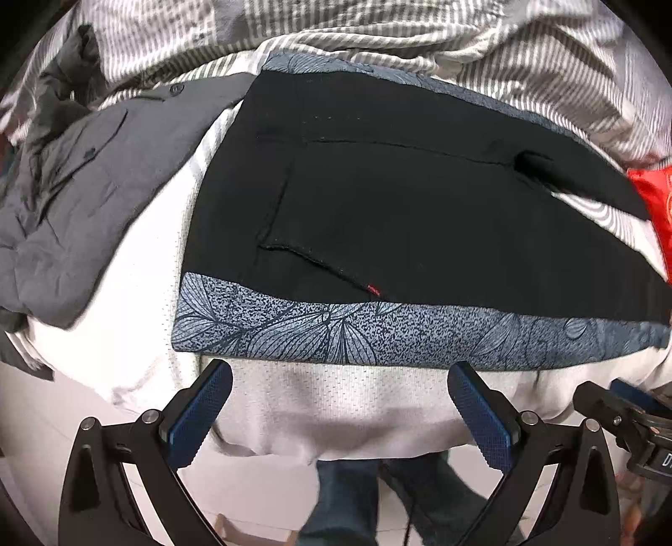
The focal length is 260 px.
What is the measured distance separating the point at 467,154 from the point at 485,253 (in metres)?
0.103

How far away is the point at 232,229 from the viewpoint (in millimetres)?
168

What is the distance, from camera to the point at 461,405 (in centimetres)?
9.0

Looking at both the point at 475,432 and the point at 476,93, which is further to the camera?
the point at 476,93

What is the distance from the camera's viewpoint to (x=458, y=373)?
0.096m

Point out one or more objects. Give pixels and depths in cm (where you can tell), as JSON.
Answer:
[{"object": "grey shirt", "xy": [84, 201]}, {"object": "white mesh cover", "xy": [345, 403]}, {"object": "blue leaf-patterned mat", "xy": [336, 331], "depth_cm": 15.4}]

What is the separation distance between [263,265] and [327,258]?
42mm

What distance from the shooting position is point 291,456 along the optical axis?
0.195m

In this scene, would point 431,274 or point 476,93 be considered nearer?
point 431,274

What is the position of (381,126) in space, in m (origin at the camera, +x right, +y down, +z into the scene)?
(0.040, -0.143, 0.205)

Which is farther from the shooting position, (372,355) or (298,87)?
(298,87)

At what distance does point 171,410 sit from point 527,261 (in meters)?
0.254

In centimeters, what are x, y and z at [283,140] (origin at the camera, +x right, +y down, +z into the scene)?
(-4.6, -12.1, 19.5)

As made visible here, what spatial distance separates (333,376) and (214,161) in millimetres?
195

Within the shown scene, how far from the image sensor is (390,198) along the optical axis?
181 mm

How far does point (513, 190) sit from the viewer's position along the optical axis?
19.9cm

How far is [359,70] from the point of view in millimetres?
233

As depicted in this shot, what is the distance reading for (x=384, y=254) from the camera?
16.9 centimetres
